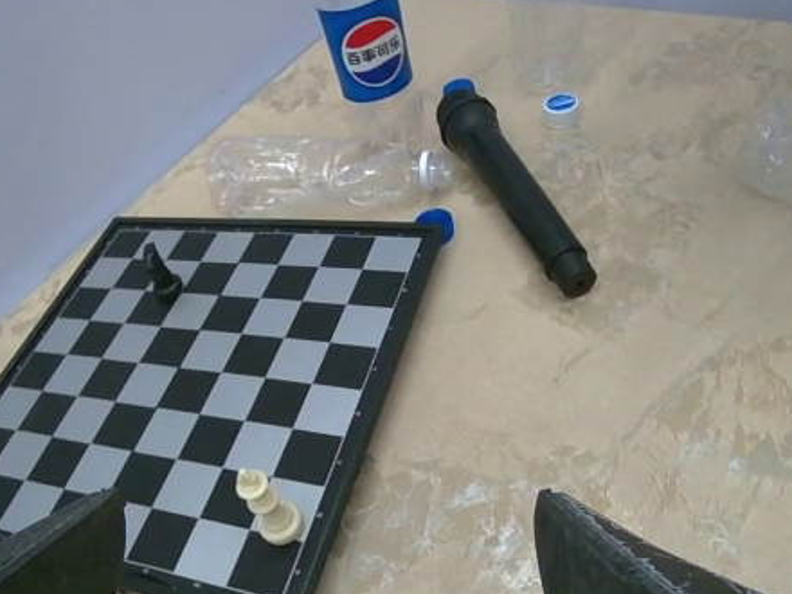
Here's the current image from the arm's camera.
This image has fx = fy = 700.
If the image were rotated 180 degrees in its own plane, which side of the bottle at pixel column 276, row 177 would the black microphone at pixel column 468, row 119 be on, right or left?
Left
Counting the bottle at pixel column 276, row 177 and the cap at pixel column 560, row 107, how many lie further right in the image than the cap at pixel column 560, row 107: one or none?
None
